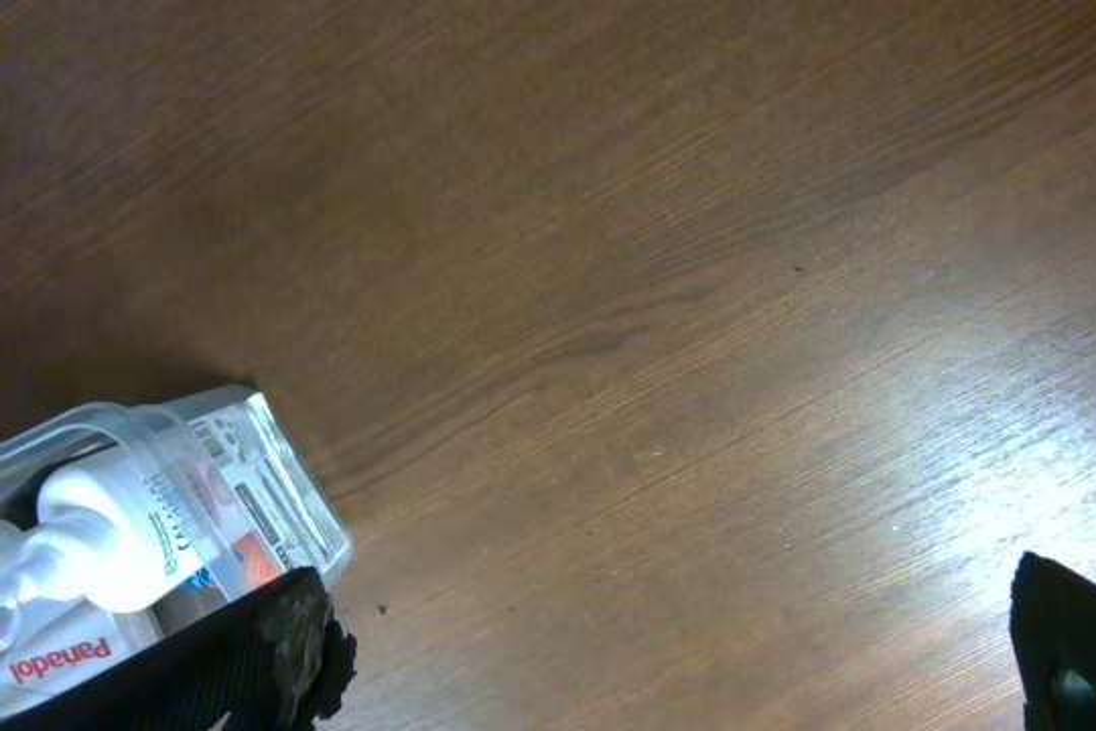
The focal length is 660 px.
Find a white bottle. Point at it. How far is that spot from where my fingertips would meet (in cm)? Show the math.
Where the fingertips would meet: at (642, 605), depth: about 9.5 cm
White bottle: at (106, 551), depth: about 24.4 cm
Forward = object depth - fingertip depth = 24.4 - 9.5 = 14.9 cm
Right of the fingertips: about -20.1 cm
Down from the fingertips: about 3.5 cm
Distance = sqrt(forward^2 + right^2 + down^2) = sqrt(14.9^2 + (-20.1)^2 + 3.5^2) = 25.3 cm
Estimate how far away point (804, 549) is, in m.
0.356
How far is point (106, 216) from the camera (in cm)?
32.2
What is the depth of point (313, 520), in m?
0.327
